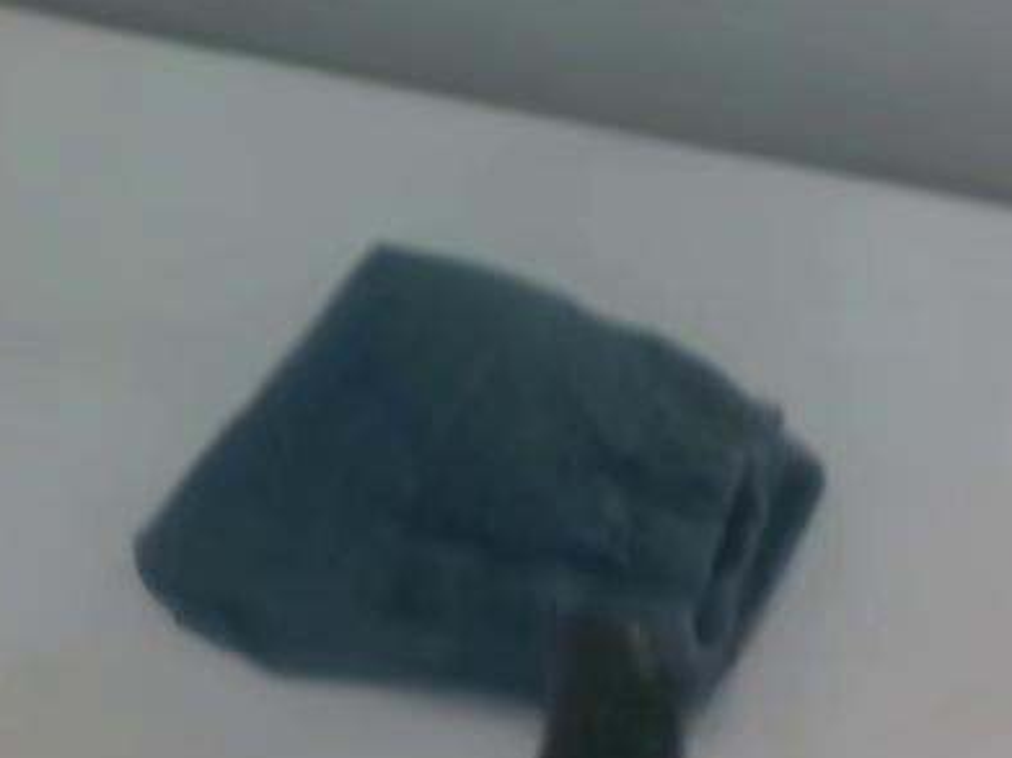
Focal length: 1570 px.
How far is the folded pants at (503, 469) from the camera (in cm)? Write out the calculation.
True size ≈ 19.7 cm
Opposite edges: (396, 683), (584, 309)
Size in the image = √((584 - 396)² + (683 - 309)²) = 419 px
Depth = focal length × true size / size in the image = 1570 × 19.7 / 419 = 73.8 cm
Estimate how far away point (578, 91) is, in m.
1.007
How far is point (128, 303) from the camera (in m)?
0.859
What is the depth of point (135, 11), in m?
1.109
